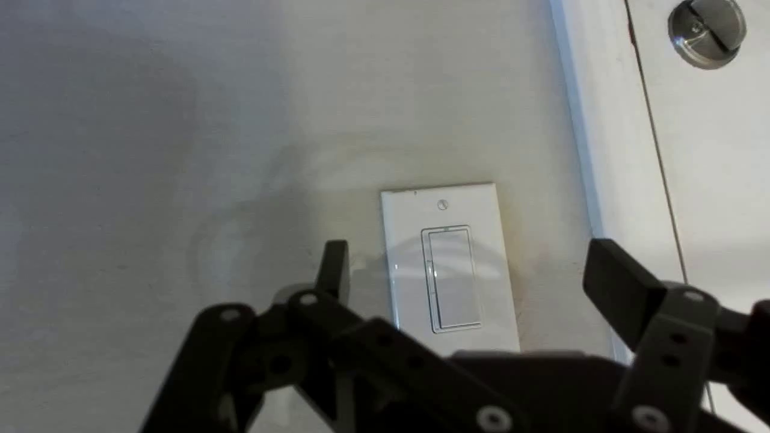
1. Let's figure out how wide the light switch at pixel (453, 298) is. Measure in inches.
Close to 1.2in.
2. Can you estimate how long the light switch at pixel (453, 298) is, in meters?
That's around 0.065m.
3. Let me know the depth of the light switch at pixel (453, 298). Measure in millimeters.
The camera is 280mm from the light switch at pixel (453, 298).
